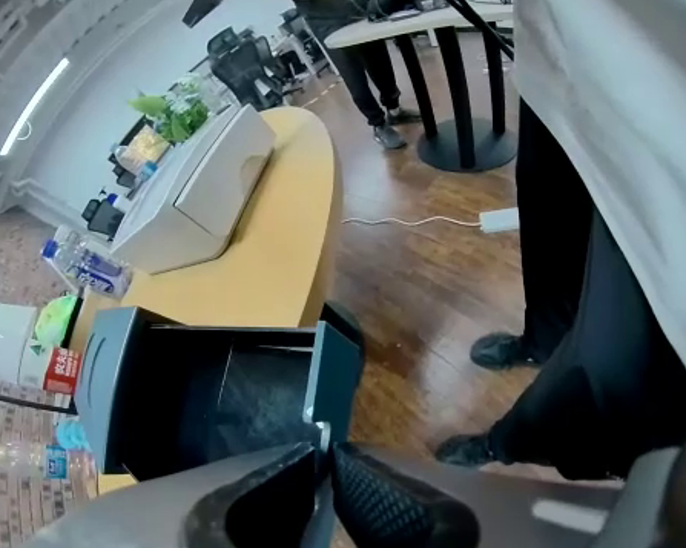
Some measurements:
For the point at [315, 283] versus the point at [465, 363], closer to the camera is the point at [315, 283].
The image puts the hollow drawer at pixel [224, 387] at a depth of 13.7 cm.
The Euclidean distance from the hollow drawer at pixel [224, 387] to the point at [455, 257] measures 112.7 cm.
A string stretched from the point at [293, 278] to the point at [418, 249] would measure 109.1 cm.
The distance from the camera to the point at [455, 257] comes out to 107.0 cm.
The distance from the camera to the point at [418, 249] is 116.9 cm.
